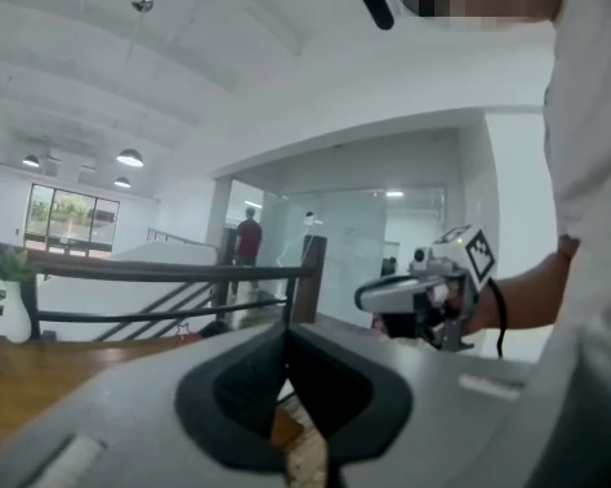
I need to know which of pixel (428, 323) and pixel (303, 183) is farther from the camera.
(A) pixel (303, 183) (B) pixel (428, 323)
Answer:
(A) pixel (303, 183)
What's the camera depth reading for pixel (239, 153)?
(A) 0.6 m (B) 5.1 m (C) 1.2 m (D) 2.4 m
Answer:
(D) 2.4 m
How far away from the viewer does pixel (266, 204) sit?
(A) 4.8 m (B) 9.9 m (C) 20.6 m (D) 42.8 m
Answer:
(A) 4.8 m
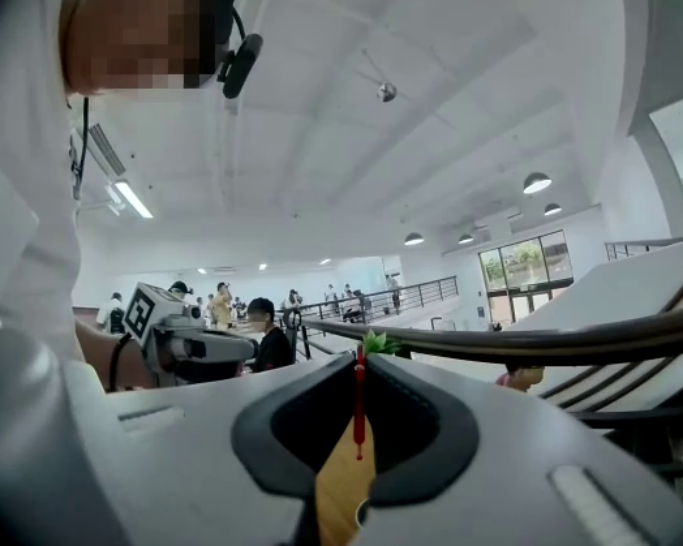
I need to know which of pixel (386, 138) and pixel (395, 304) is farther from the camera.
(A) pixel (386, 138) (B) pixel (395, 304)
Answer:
(B) pixel (395, 304)
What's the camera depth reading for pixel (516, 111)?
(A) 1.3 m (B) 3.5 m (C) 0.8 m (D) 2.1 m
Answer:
(D) 2.1 m
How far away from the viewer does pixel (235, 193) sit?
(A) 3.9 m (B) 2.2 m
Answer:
(A) 3.9 m
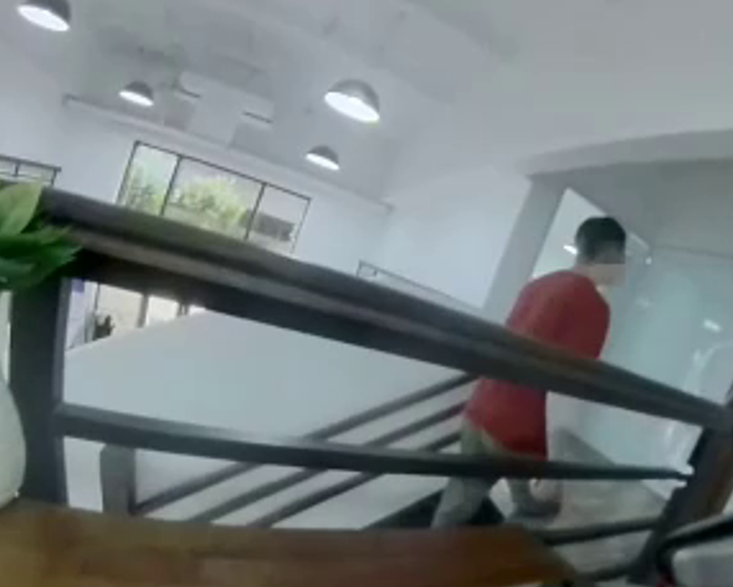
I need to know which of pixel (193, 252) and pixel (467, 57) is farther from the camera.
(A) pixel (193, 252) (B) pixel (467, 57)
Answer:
(B) pixel (467, 57)
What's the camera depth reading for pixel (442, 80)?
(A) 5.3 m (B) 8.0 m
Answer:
(A) 5.3 m
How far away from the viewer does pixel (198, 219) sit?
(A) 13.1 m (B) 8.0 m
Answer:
(B) 8.0 m
